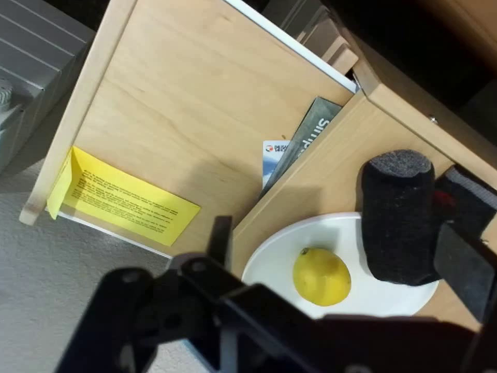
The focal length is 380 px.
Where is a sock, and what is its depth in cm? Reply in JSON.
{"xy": [399, 172], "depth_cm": 39.4}
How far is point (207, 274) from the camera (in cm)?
11.1
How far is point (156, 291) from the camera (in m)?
0.109
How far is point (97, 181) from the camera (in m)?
0.465
